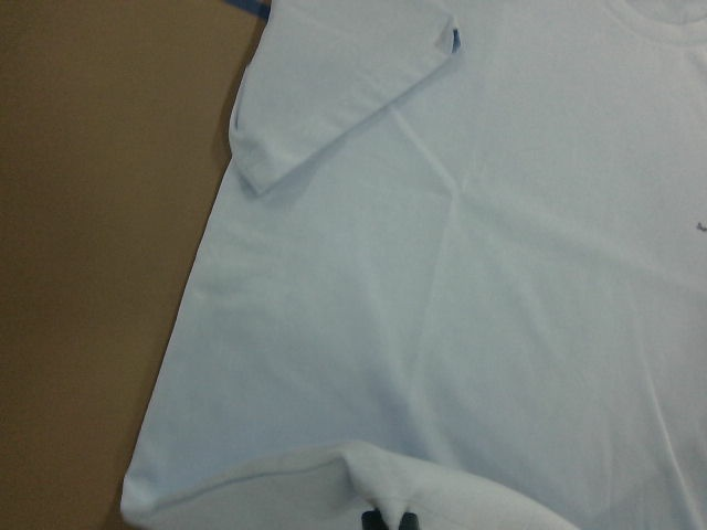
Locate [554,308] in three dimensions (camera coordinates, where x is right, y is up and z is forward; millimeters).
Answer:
(135, -27, 347)

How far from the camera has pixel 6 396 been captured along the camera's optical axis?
254mm

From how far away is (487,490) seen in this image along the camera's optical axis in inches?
8.05

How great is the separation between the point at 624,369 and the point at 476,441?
123 mm

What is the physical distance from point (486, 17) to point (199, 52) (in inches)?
7.78

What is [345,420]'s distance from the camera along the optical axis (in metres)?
0.299

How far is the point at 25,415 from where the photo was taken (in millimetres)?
256

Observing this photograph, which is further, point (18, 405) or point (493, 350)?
point (493, 350)

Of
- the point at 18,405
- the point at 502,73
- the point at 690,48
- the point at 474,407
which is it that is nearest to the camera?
the point at 18,405

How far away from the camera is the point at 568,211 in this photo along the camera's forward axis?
35.9 centimetres

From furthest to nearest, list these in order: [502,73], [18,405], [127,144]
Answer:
[502,73], [127,144], [18,405]

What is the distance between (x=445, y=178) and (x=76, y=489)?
0.273m

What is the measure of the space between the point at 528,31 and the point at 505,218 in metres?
0.139

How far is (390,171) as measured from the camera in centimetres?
32.4

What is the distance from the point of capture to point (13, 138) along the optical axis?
0.268 meters

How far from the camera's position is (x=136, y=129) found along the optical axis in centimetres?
28.5

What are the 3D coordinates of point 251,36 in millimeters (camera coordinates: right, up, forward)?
(-62, 139, 308)

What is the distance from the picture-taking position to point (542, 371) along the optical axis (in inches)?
13.35

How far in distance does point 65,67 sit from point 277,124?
0.117 meters

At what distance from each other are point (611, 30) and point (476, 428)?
1.025 feet

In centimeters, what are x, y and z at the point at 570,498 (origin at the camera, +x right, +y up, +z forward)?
(14.1, -15.1, 33.5)

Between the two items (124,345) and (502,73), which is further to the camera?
(502,73)

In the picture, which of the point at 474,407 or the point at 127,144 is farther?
the point at 474,407
